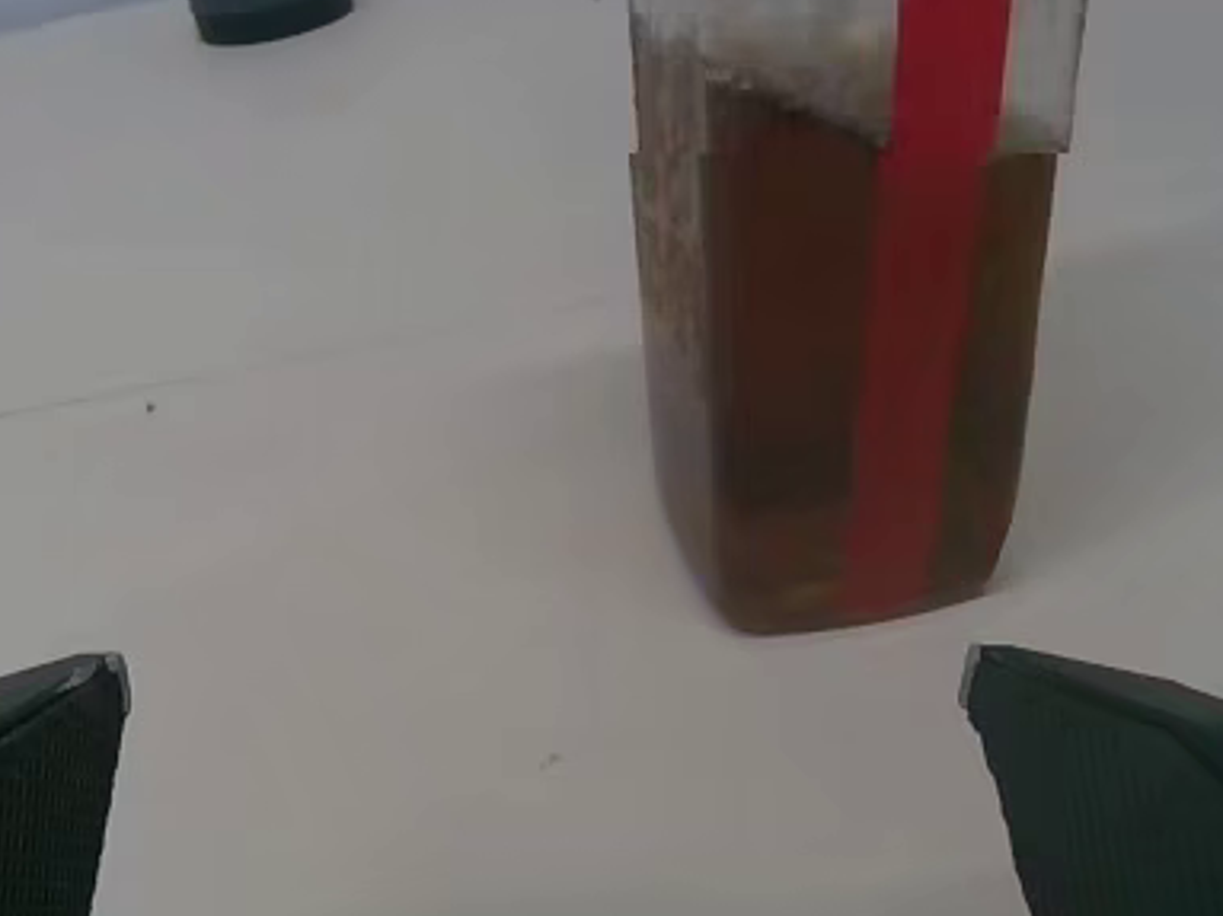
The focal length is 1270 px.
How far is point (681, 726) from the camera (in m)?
0.168
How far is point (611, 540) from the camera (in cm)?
20.1
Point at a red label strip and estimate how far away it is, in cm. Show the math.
Position in the image: (908, 400)
Endpoints: (878, 207), (980, 215)
Size in the image = sqrt((980 - 878)**2 + (215 - 207)**2) = 102 px
True size ~ 1.2 cm
Distance = focal length * true size / size in the image = 1270 * 1.2 / 102 = 14.9 cm
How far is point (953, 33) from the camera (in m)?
0.135
